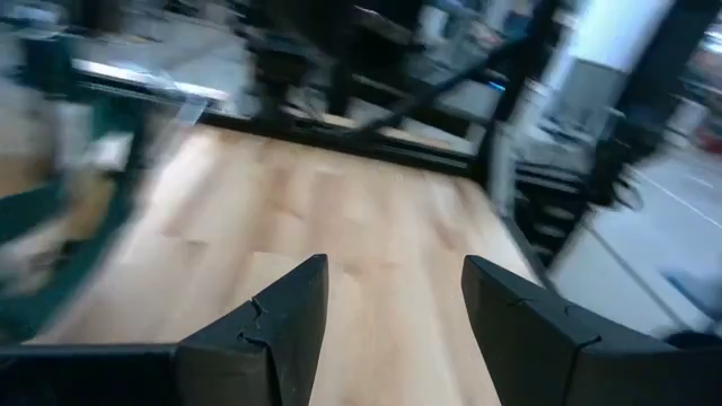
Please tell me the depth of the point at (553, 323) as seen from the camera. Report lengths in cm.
6.6 centimetres.
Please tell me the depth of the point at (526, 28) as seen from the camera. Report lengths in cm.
52.4 centimetres.
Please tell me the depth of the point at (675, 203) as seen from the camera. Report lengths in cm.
300.3 centimetres.
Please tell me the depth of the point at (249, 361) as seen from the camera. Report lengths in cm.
5.2 centimetres.
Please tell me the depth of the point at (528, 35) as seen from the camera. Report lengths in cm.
52.4 centimetres.
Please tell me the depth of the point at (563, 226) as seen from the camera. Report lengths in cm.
67.4 centimetres.
